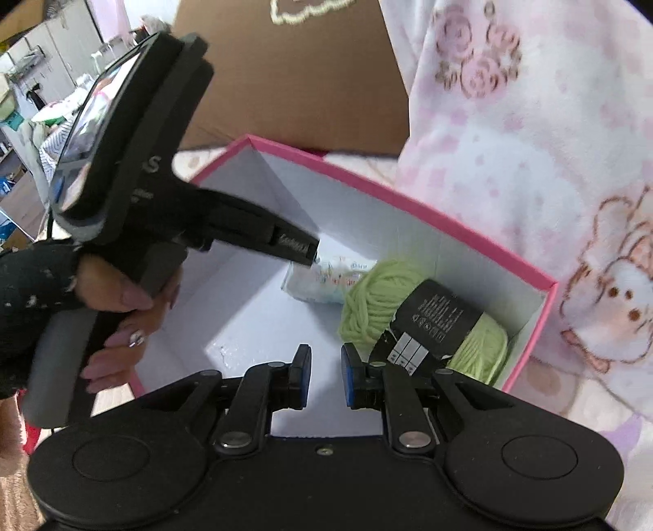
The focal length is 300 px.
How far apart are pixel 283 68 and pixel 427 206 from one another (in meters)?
0.279

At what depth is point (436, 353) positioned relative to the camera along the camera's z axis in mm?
164

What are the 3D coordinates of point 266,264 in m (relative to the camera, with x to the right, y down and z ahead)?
(-0.061, -0.020, 0.317)

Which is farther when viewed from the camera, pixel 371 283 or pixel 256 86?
pixel 256 86

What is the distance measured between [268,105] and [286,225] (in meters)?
0.302

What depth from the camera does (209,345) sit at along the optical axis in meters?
0.282

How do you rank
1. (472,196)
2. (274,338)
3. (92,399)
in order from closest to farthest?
1. (92,399)
2. (472,196)
3. (274,338)

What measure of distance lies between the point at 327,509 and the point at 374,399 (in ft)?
0.194

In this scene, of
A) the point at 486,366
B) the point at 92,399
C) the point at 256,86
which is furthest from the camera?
the point at 256,86

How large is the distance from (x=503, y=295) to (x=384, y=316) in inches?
3.02

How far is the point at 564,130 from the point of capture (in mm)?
122

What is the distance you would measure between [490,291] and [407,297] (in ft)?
0.184

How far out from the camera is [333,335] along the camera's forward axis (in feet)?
0.845

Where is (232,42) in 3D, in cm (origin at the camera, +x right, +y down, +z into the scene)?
(-13.4, -35.2, 32.6)

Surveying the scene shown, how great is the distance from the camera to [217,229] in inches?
5.07

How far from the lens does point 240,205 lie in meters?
0.128

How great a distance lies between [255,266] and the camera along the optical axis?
1.046ft

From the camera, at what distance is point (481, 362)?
0.509 ft

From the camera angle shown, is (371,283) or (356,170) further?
(356,170)

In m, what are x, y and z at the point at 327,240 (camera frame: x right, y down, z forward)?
(0.004, -0.044, 0.312)

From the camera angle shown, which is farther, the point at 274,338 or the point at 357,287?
the point at 274,338

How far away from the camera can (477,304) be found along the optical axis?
191 millimetres

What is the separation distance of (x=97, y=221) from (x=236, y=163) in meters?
0.229
